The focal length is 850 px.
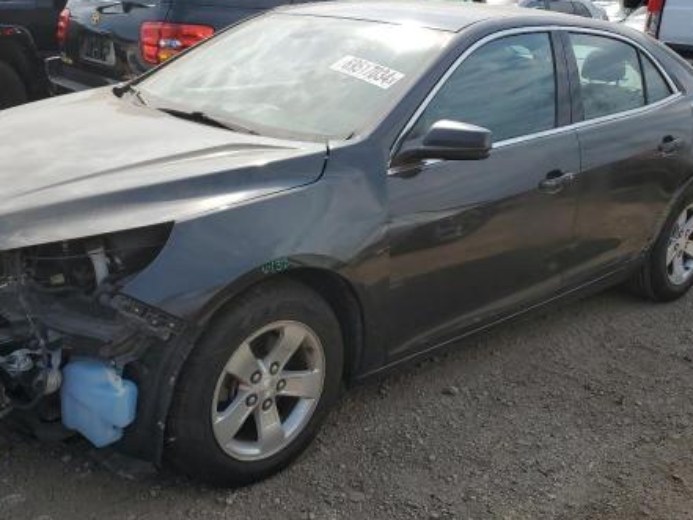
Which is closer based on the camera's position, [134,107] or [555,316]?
[134,107]

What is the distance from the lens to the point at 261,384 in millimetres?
2885

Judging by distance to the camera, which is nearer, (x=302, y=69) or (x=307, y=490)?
(x=307, y=490)

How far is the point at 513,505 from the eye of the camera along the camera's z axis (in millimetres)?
3069

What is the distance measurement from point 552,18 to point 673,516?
2313mm

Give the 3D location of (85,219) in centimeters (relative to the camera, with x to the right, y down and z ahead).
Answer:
(-79, -12, 257)

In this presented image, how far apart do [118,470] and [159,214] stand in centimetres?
84

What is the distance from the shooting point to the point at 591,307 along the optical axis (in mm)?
4994

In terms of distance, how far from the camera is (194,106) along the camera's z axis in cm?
364

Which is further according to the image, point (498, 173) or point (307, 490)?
point (498, 173)

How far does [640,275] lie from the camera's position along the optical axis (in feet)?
16.2

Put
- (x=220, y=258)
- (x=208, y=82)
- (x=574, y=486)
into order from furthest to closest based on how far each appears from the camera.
(x=208, y=82), (x=574, y=486), (x=220, y=258)

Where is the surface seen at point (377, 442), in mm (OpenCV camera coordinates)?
(123, 717, 3370)

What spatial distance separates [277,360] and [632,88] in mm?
2644

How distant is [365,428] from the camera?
346cm

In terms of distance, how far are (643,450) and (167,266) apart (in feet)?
6.98

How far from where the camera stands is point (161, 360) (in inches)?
102

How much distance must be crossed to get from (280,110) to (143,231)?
3.42 feet

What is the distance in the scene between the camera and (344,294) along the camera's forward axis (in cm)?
309

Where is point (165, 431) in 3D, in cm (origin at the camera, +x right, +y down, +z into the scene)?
(-57, 54, 267)

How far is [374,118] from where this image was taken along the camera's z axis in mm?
3233

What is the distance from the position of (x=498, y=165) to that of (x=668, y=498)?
1.43 meters

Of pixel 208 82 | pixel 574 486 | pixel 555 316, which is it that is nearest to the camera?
pixel 574 486
